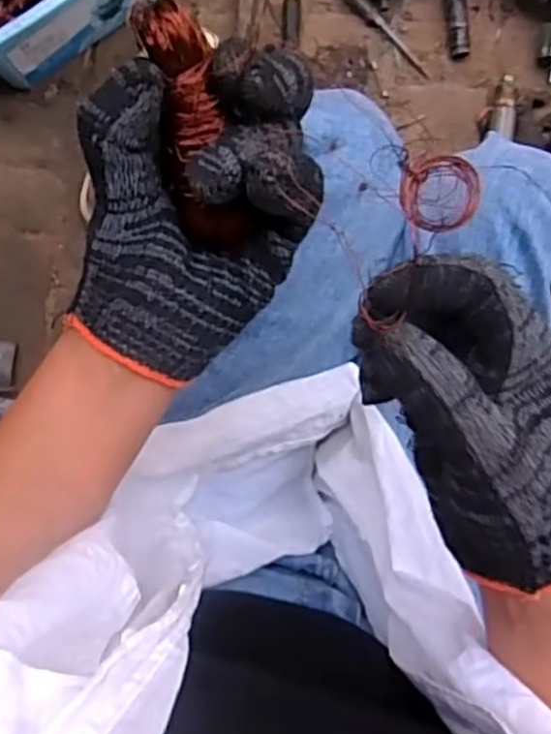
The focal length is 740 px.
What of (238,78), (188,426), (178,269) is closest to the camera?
(238,78)

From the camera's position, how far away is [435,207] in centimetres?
33.0

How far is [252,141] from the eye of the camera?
0.872 feet

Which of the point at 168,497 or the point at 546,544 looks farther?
the point at 168,497

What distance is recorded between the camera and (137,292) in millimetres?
293

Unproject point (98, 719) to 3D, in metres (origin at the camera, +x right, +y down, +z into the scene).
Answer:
(-0.053, 0.105, 0.222)

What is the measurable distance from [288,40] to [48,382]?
66.0cm

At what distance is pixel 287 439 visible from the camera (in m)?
0.468

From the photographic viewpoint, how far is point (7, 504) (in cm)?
32.5

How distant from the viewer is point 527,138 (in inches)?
32.44

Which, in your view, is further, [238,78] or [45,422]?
[45,422]

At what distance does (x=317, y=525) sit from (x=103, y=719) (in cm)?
29.4

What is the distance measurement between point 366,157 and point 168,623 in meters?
0.295

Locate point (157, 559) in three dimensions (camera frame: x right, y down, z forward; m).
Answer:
(-0.060, 0.096, 0.375)

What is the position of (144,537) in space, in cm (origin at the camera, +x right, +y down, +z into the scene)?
(-7.0, 9.1, 39.9)

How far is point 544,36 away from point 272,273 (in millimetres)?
682

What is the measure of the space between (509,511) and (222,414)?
0.201m

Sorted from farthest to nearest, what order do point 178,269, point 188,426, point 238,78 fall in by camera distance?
point 188,426
point 178,269
point 238,78

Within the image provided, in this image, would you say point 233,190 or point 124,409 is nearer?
point 233,190

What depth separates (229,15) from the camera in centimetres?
86.0

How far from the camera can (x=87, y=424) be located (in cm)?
31.7

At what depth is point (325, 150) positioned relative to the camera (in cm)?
44.0

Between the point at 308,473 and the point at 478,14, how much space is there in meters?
0.622
